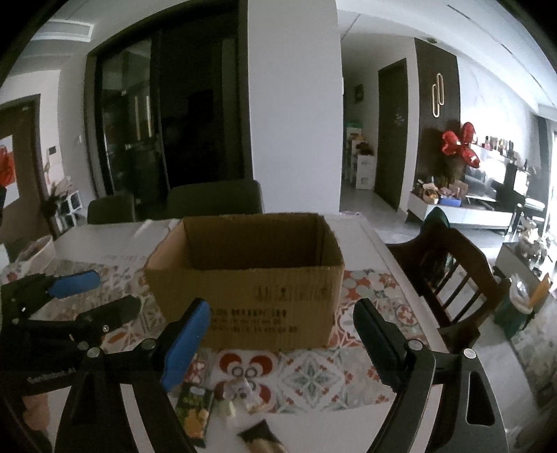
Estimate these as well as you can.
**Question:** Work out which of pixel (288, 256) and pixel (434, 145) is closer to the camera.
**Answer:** pixel (288, 256)

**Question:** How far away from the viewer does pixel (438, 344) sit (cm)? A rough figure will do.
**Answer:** 25 cm

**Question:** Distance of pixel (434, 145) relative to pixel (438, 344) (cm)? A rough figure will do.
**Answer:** 253 cm

